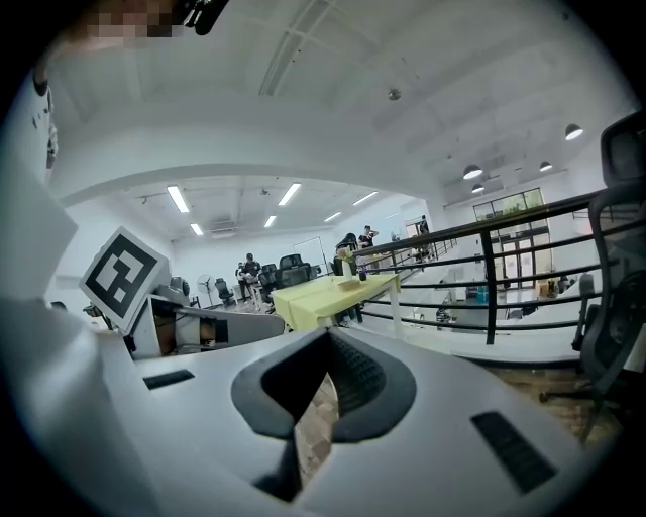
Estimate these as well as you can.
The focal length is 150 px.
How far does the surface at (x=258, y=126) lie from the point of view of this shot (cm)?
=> 146.0cm
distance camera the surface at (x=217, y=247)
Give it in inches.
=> 222.0in
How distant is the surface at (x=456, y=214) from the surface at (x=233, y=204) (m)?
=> 8.734m
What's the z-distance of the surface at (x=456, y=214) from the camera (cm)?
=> 513.6cm
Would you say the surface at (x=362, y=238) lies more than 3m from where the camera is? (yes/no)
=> yes
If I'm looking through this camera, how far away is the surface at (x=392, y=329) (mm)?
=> 1488mm
